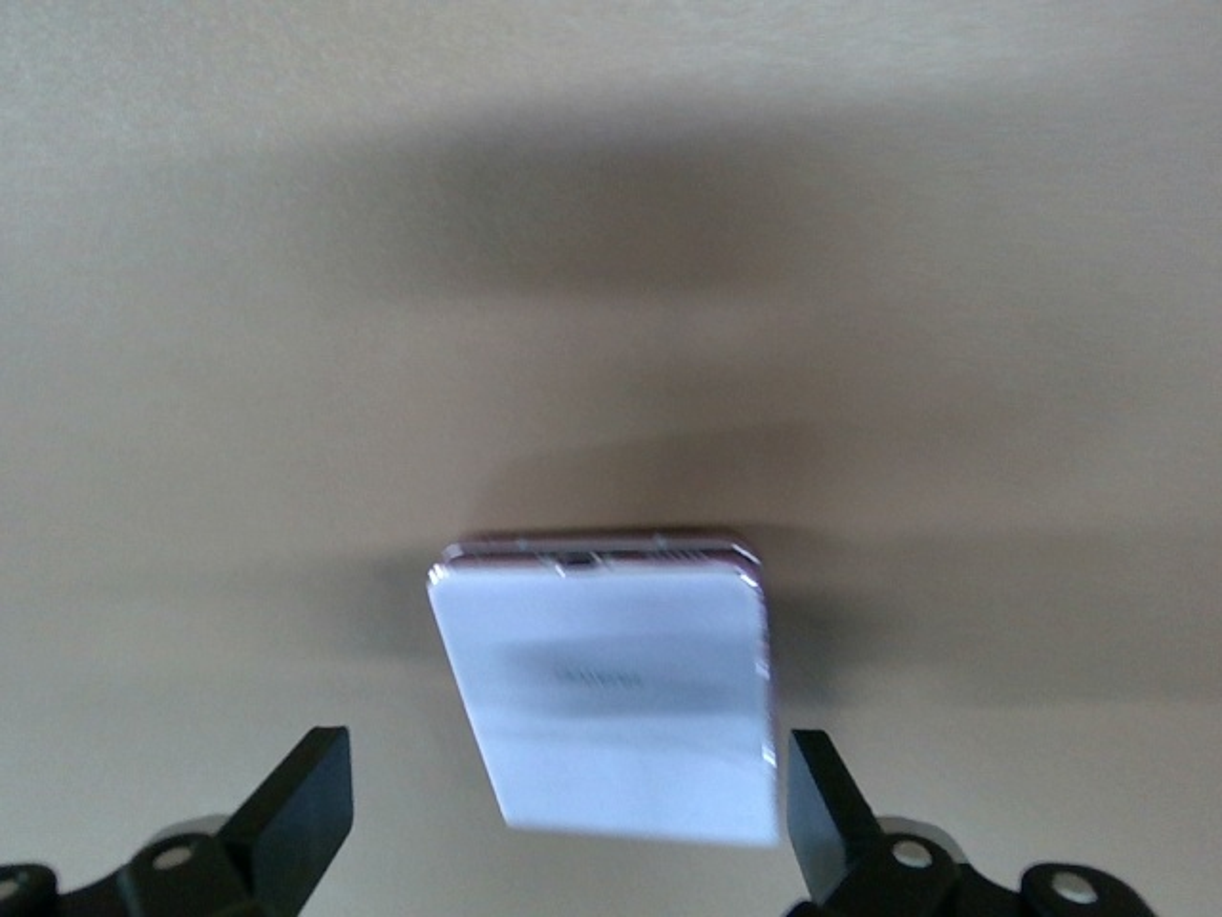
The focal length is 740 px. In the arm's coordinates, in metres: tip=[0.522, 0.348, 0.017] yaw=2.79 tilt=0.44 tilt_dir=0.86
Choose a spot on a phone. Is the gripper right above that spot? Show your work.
Phone: pixel (608, 650)
Going straight down, the gripper lands at: (578, 716)
Error right in the picture ~ 0.007 m
Error up in the picture ~ 0.022 m
Picture right, in the arm's axes = (cos(yaw), sin(yaw)) = (cos(2.79), sin(2.79)) = (-0.939, 0.344)
Picture up, in the arm's axes = (-sin(yaw), cos(yaw)) = (-0.344, -0.939)
Move = error right * picture right + error up * picture up = 0.007 * (-0.939, 0.344) + 0.022 * (-0.344, -0.939) = (-0.014, -0.018) m
Target = tip + move = (0.522, 0.348) + (-0.014, -0.018) = (0.508, 0.330) m
Length of the move = sqrt((-0.014)**2 + (-0.018)**2) = 0.023 m
Lined up (within 0.02 m)? 0.023 >= 0.02, so no
